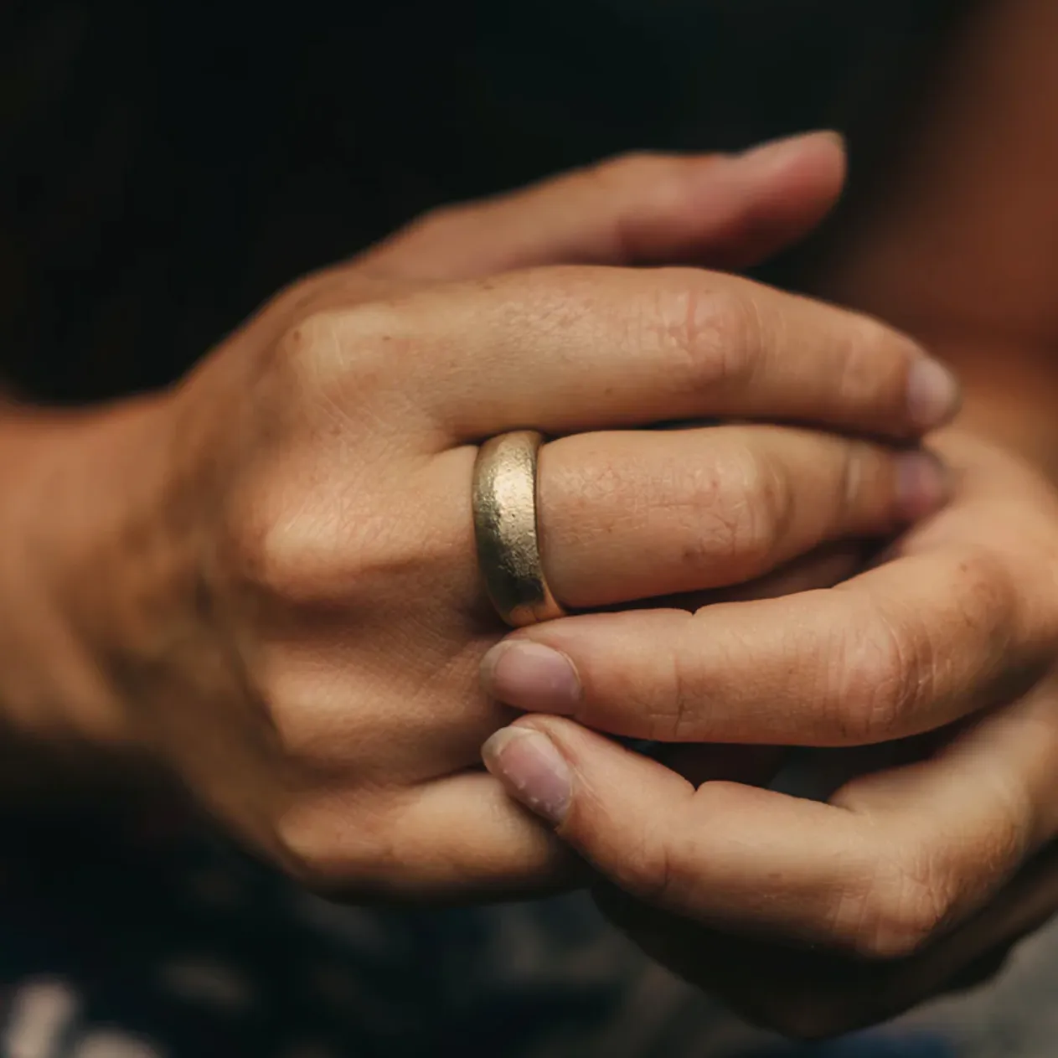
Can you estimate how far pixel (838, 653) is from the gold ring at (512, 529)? It comes to 38 millimetres.
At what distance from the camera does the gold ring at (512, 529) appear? Roughly 181 millimetres.
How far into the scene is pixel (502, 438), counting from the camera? Pixel (502, 438) sits about 186 millimetres away.
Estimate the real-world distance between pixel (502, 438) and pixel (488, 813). That's roughly 42 millimetres.
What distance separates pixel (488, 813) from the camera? About 190 millimetres from the camera.
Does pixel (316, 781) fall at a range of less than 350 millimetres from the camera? Yes
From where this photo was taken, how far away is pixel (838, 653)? Maybe 182 millimetres.
